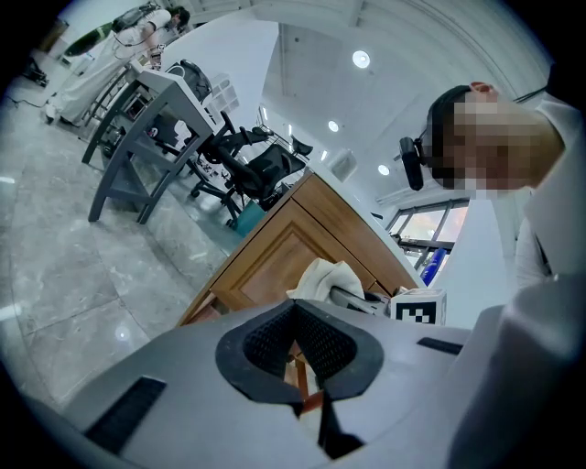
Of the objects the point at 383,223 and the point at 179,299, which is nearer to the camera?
the point at 179,299

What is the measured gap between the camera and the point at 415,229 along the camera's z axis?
400.6 cm

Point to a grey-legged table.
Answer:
[169, 89]

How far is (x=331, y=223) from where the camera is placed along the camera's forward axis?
29.1 cm

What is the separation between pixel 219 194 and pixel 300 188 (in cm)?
115.3

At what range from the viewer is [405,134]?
351.6 cm

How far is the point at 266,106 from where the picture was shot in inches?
244.55

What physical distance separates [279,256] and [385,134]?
21.652ft

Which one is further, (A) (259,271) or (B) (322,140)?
(B) (322,140)

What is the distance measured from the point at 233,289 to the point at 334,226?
0.885 ft

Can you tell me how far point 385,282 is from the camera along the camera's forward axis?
0.297m

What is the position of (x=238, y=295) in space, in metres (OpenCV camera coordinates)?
(-0.123, 0.143, 0.292)

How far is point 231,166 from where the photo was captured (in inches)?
39.68

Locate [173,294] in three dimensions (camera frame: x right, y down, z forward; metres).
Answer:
(-0.608, 0.315, 0.547)

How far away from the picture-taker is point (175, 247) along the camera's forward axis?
69.1 centimetres

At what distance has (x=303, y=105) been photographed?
531.7 cm

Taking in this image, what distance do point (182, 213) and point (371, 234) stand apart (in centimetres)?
91.9

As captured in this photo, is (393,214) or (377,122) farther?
(393,214)

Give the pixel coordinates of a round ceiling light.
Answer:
(361,59)
